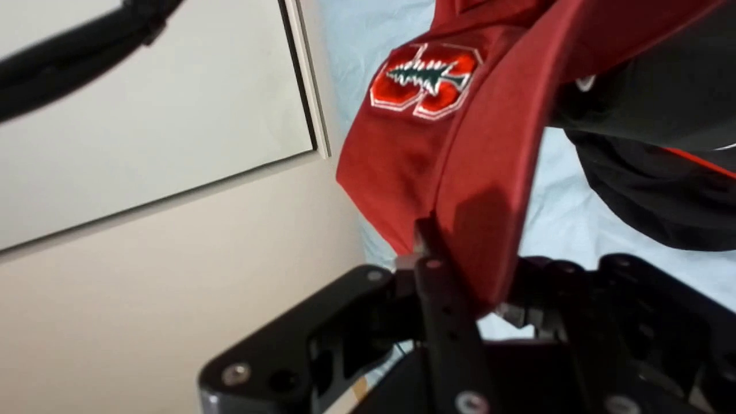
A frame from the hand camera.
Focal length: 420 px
How far is the white panel at (156, 114) from me, looking through this camera in m?

The camera is 1.5 meters from the white panel at (156, 114).

Depth of the red hat at (403, 156) from the viewer in m?

It's 0.2 meters away.

From where this photo was taken, how far away is pixel (226, 280) in m?

1.6 meters from the camera.

Let me know the depth of pixel (53, 334). In m, please.

Roughly 1.5 meters.

What's nearer the camera in this picture, pixel (497, 188) or pixel (249, 191)?

Should be pixel (497, 188).

what depth is pixel (355, 264) at
In m, please.

1.8 meters or so.

Camera-to-pixel (347, 238) range in m?

About 1.8 meters from the camera.

